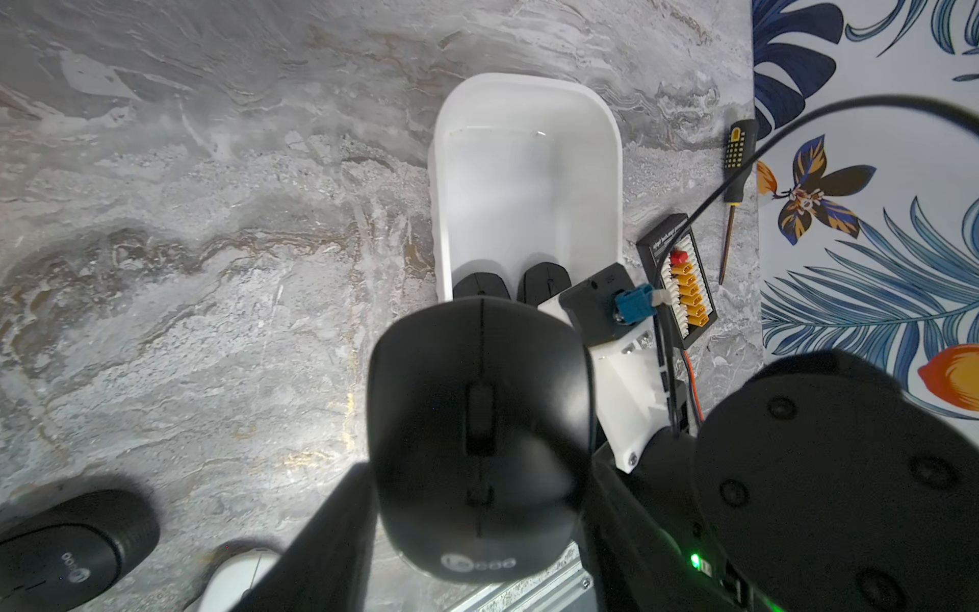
Vertical direction in the photo, the white mouse located at (242,570) to the black mouse located at (481,391): up.
The white mouse located at (242,570), when compared with the black mouse located at (481,391) in the photo, sits on the left.
Compared with the white mouse located at (242,570), the black mouse located at (481,391) is, in distance from the camera, closer.
